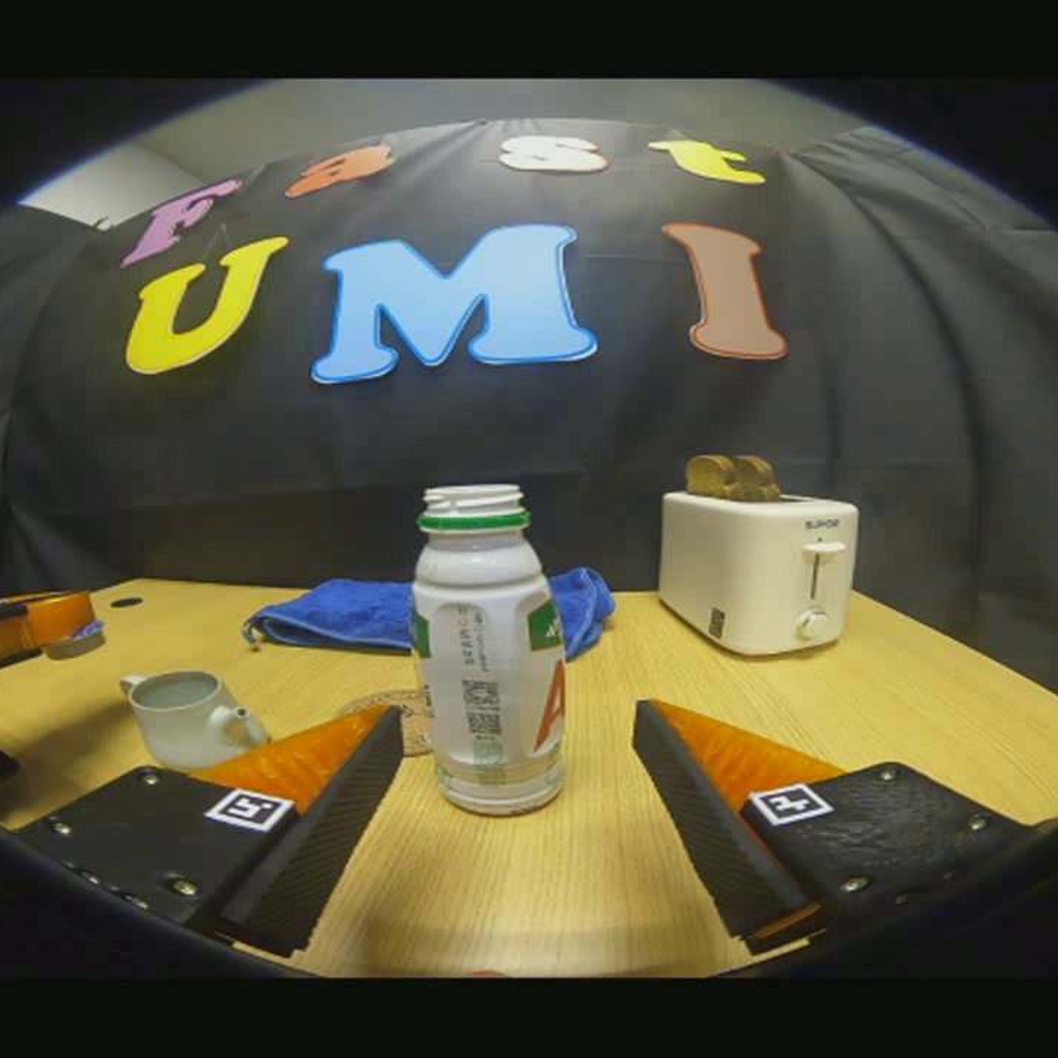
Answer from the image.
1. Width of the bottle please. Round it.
6 centimeters
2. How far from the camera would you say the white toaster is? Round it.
31 centimeters
